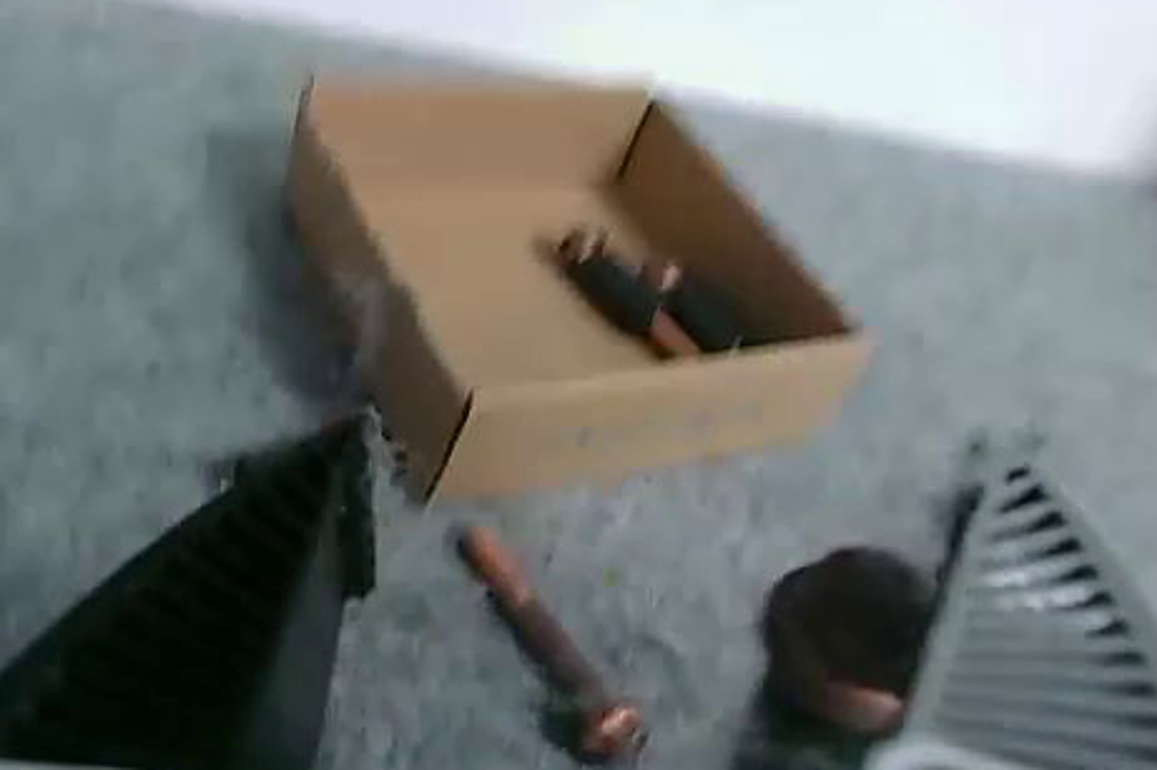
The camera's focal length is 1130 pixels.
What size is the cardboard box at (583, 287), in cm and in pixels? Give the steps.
Physical size ≈ 16.9 cm
Edge pixels: (332, 287), (819, 287)
Size in the image = 819 − 332 = 487 px
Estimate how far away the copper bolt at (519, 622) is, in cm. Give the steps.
Physical size ≈ 7.0 cm
Edge pixels: (460, 550), (629, 758)
Size in the image = √((629 − 460)² + (758 − 550)²) = 268 px
Depth = focal length × physical size / size in the image = 1130 × 7.0 / 268 = 29.5 cm
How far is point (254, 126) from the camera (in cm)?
45.4
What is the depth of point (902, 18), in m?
0.564
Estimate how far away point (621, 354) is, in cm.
40.6
